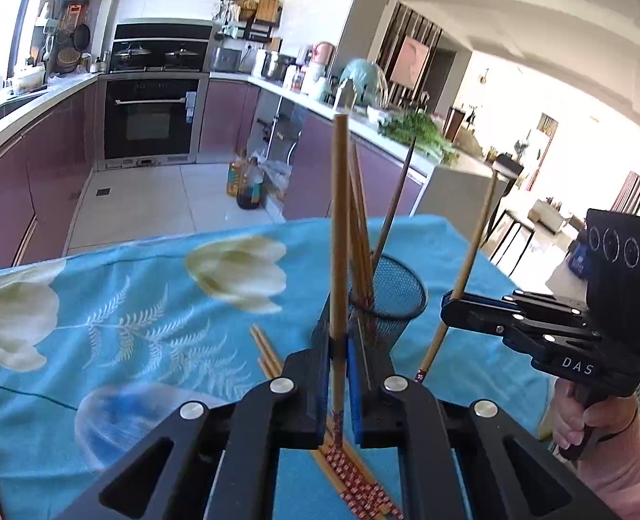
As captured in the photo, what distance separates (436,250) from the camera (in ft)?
1.705

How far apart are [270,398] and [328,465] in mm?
172

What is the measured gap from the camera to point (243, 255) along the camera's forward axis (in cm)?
35.6

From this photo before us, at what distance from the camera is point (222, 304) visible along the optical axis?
0.300m

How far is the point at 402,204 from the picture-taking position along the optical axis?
0.899m

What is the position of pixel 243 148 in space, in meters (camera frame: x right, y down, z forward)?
(-0.636, -0.905, 2.222)

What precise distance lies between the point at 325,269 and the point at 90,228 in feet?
5.378

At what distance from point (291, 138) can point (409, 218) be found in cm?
130.2

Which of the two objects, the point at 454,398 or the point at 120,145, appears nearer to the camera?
the point at 454,398

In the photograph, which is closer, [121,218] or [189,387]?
[189,387]

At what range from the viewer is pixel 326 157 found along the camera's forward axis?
124.2 cm

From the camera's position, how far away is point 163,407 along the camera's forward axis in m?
0.193

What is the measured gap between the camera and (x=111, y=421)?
0.536ft

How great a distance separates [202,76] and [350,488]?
94.52 inches

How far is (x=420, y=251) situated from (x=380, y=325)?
30.9 centimetres

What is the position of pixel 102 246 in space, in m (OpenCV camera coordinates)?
(-1.164, -0.061, 1.242)

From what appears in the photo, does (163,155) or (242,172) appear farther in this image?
(163,155)

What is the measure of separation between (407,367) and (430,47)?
169.94 inches

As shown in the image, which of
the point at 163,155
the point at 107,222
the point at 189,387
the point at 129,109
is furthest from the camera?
the point at 163,155

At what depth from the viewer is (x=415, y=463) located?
50 mm

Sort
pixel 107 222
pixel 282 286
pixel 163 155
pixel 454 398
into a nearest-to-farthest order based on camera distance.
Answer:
1. pixel 454 398
2. pixel 282 286
3. pixel 107 222
4. pixel 163 155

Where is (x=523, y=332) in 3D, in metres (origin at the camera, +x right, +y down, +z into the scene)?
(0.113, 0.042, 0.132)

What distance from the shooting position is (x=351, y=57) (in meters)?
1.579
